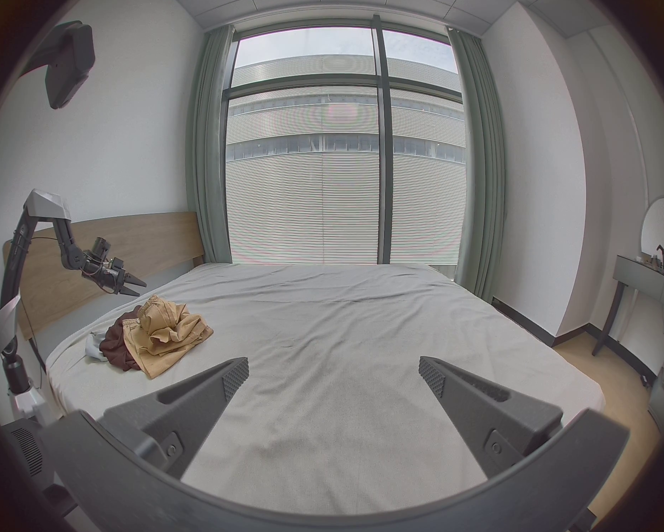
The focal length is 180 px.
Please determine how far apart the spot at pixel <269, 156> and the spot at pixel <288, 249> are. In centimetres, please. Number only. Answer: 84.5
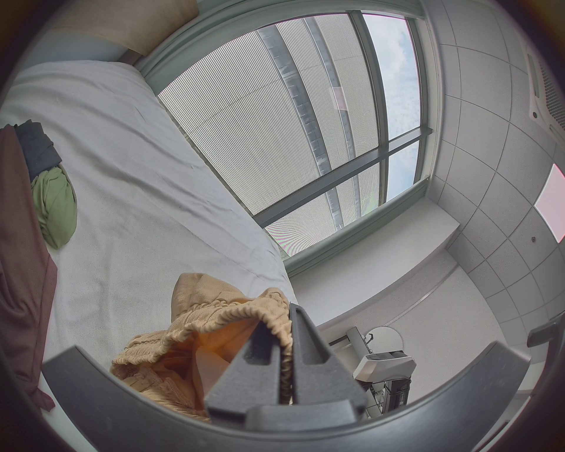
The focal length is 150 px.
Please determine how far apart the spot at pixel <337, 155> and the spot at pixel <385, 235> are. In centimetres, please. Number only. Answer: 144.2
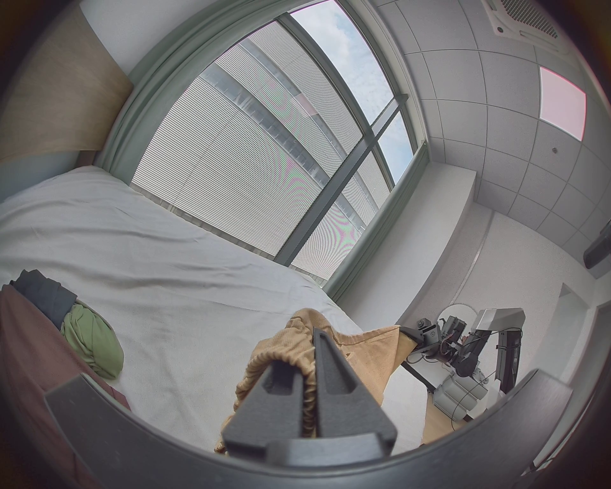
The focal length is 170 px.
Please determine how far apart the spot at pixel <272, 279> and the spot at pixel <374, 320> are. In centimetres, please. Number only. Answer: 151.9
